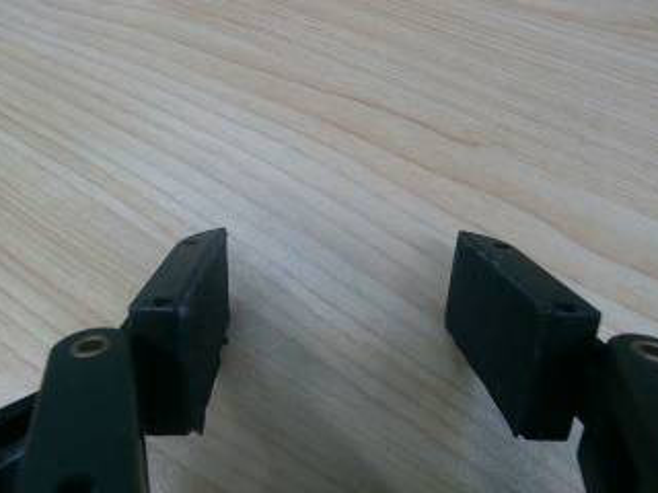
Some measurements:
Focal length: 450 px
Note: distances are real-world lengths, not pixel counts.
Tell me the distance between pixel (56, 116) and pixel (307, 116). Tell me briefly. The straight-line distance between pixel (56, 116) and pixel (307, 116) is 8.0 cm.
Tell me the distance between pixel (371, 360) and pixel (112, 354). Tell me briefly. The straight-line distance between pixel (371, 360) and pixel (112, 354) is 6.0 cm.
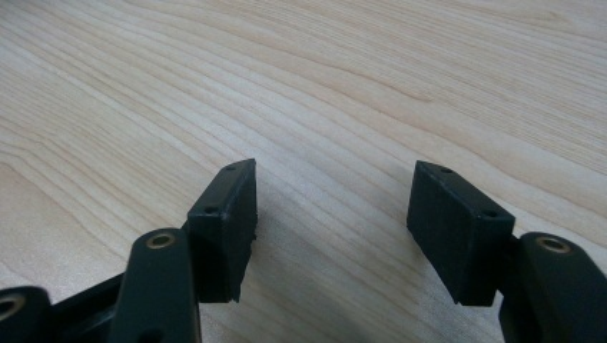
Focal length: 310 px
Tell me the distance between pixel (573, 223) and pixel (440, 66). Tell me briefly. The straight-line distance between pixel (573, 223) and pixel (440, 66) is 8.3 cm.
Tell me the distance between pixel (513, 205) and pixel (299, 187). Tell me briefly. The straight-line distance between pixel (513, 205) and pixel (299, 187) is 7.6 cm.
